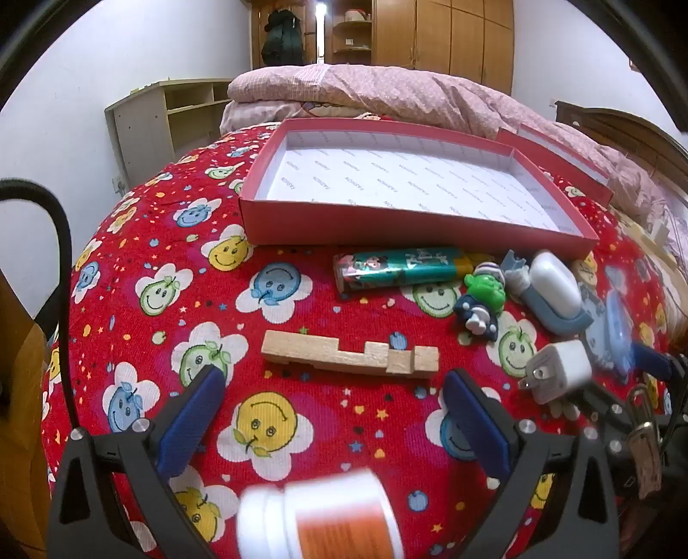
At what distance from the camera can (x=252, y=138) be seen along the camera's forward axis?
1.202ft

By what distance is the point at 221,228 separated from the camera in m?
0.167

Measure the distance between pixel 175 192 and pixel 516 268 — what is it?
0.279 metres

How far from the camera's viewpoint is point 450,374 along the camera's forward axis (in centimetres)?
9.8

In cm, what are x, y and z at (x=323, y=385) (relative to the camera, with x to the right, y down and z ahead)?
(-0.4, 3.9, 10.7)

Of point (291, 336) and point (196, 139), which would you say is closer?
point (291, 336)

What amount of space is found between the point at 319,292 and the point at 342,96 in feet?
2.383

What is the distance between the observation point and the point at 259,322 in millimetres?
125

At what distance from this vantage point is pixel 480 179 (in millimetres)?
226

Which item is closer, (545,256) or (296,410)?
(296,410)

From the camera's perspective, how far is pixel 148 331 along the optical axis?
117mm

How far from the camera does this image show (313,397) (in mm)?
104

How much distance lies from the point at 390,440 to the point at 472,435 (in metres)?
0.033

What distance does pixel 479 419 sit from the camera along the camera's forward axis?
0.242 ft

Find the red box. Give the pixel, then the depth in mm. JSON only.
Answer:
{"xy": [412, 224], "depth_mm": 134}

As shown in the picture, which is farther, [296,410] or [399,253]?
[399,253]

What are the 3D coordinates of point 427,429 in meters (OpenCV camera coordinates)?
(0.039, 0.056, 0.093)

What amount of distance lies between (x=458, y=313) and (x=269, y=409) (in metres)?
0.099
